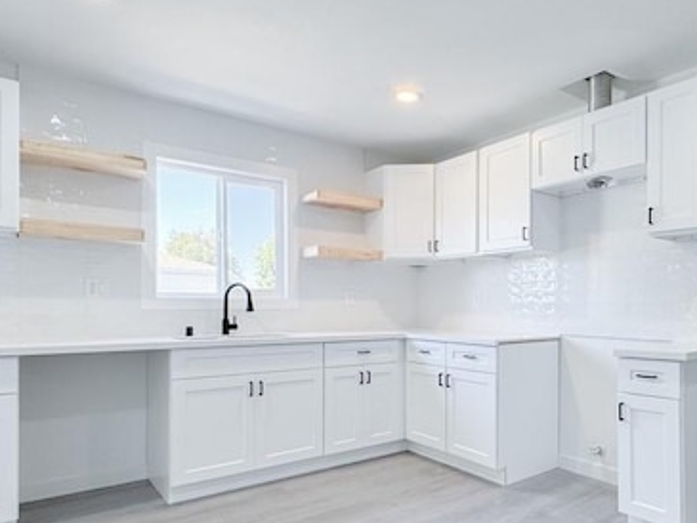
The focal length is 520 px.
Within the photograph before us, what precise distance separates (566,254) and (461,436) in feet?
4.83

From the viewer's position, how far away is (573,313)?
11.2 ft

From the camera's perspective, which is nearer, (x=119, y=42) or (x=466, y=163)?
(x=119, y=42)

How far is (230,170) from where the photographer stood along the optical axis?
4.06 m

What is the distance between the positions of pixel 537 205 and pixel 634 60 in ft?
3.38

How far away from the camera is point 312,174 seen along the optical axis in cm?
441

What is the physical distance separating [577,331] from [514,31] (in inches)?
76.4

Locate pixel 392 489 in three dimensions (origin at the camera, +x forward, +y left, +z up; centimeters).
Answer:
(310, -29, -143)

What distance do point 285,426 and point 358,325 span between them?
1.30 m

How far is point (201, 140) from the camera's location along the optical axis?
12.9 feet

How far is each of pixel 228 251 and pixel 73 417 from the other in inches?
57.0

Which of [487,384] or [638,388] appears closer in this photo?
[638,388]

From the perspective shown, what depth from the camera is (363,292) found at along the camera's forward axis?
4.54m

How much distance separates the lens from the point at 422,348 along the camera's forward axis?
375 cm

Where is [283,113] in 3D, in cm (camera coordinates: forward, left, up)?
(392, 41, 102)

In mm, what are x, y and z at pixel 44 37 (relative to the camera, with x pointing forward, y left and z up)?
(3044, 1490, 1110)

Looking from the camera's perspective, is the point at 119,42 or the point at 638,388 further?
the point at 119,42

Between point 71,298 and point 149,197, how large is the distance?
80 cm

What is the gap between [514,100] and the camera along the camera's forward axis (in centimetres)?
345

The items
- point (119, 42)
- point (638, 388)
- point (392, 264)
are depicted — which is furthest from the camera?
point (392, 264)

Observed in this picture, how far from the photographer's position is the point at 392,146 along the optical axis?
180 inches

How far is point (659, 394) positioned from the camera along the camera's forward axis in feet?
7.31

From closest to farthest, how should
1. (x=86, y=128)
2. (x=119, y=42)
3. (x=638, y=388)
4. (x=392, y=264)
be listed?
(x=638, y=388)
(x=119, y=42)
(x=86, y=128)
(x=392, y=264)
